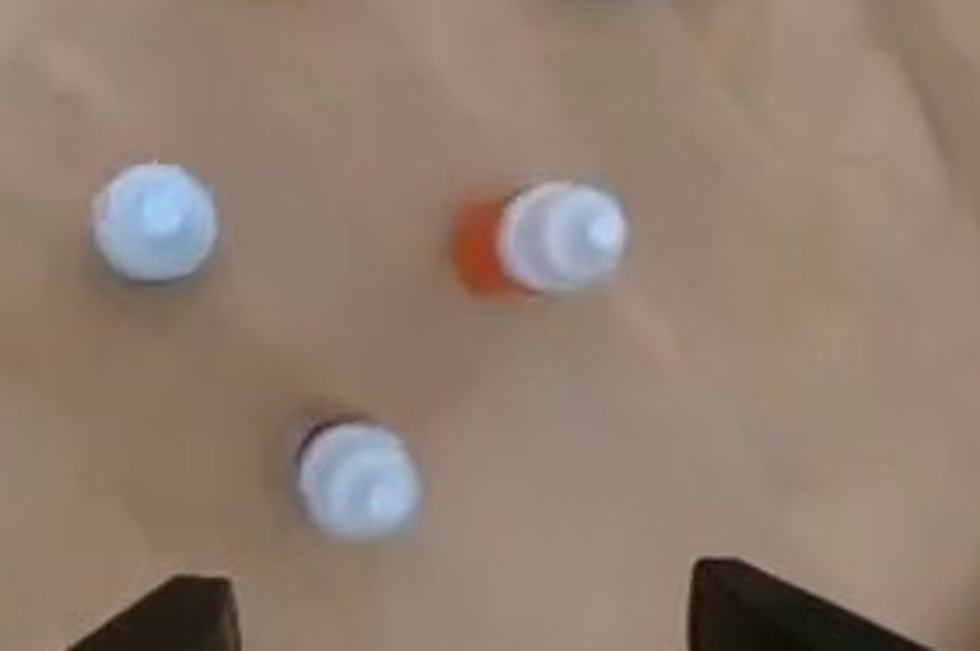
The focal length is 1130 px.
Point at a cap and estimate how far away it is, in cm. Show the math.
Position in the image: (358, 470)
Edge pixels: (299, 479), (418, 479)
Apparent span = 418 - 299 = 119 px
Actual span ≈ 1.9 cm
Distance = focal length * actual span / apparent span = 1130 * 1.9 / 119 = 18.0 cm
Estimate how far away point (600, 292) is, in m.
0.21
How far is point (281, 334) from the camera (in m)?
0.20
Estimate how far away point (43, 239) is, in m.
0.19
